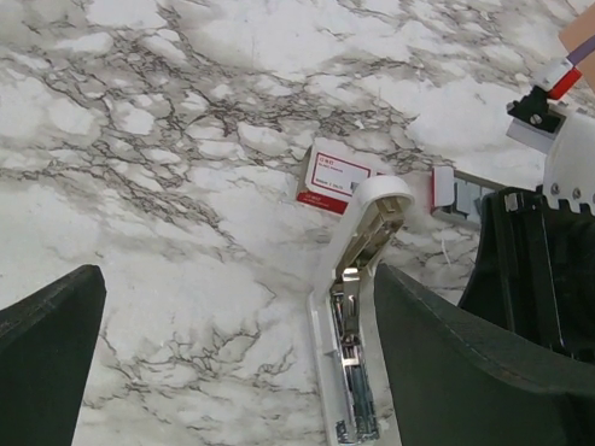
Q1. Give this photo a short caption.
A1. Gripper fingers around an open stapler on a marbled surface

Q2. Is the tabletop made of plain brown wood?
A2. No, it has a white-and-grey marbled pattern.

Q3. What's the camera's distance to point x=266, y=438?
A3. Around 0.316 m.

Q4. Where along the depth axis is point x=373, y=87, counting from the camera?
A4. Around 0.438 m.

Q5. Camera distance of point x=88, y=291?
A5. Around 0.131 m.

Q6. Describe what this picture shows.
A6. A marbled white-and-grey surface is seen from above, with an open white stapler between two dark gripper fingers. Behind the stapler is a small red-and-white box. More items, including a black object with a ridged edge, are along the right side.

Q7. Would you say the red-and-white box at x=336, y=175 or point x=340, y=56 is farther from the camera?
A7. Point x=340, y=56.

